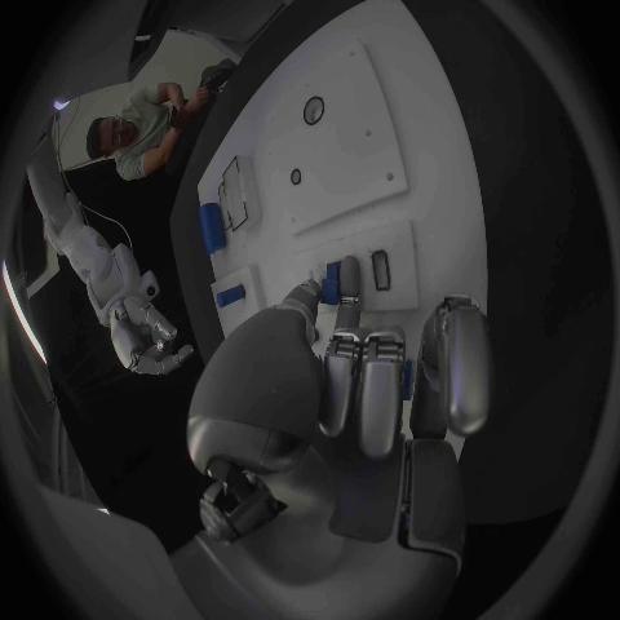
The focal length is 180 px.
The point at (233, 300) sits 21.5 centimeters from the camera.
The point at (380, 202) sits 11.5 centimeters from the camera.
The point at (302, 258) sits 16.2 centimeters from the camera.
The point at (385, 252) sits 11.6 centimeters from the camera.
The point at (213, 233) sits 22.6 centimeters from the camera.
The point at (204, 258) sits 32.8 centimeters from the camera.
